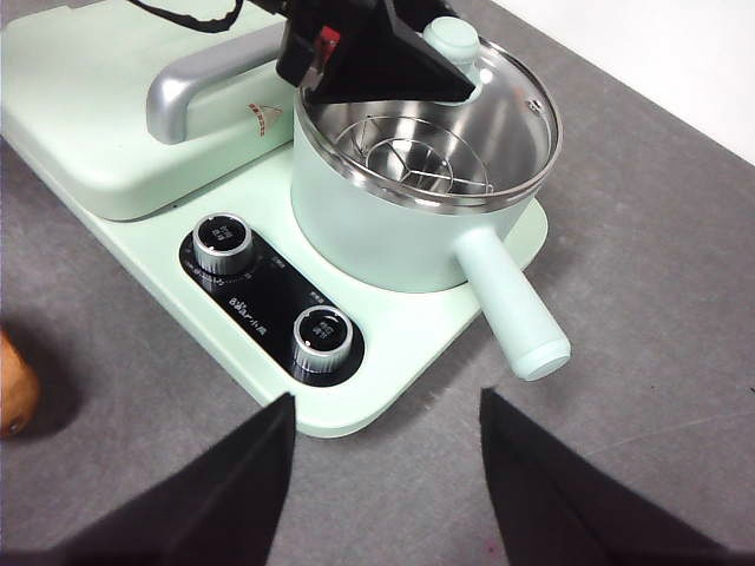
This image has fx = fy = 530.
For a vector drawn from the lid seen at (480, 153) to the chrome handle in image coordinates, does its horizontal component point right or left? Answer in JSON.
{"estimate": "left"}

To correct an aim that landed on the chrome handle when the lid was the target, which way in the image should it move, left or right? Answer in JSON.
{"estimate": "right"}

